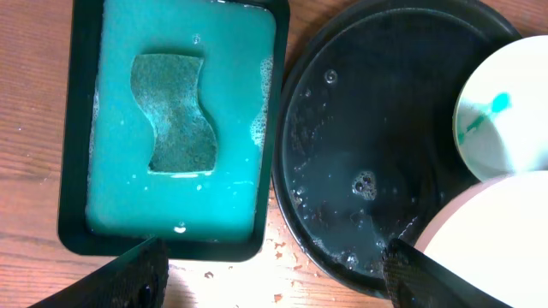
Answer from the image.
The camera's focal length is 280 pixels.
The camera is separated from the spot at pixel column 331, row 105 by 315 mm.
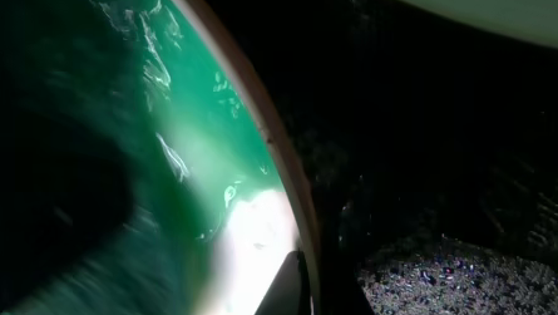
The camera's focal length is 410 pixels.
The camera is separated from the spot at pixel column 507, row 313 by 86 mm.
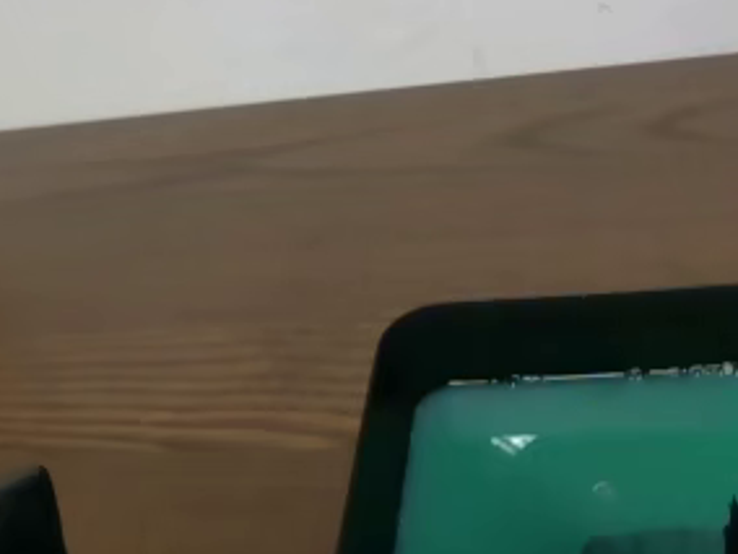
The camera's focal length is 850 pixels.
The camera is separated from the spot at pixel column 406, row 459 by 319 mm.
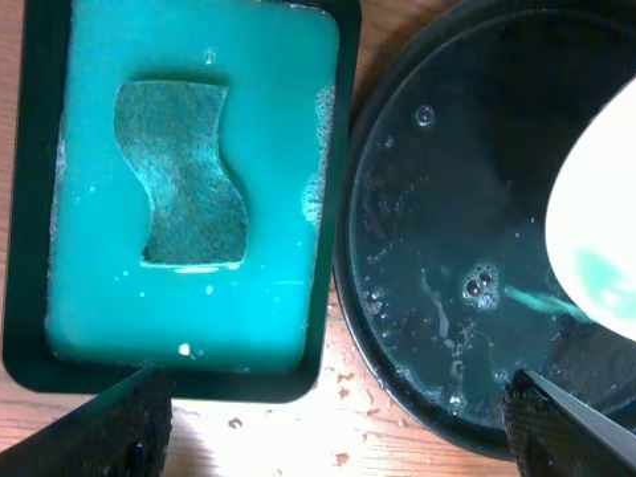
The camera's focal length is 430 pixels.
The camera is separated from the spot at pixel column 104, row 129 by 283 mm.
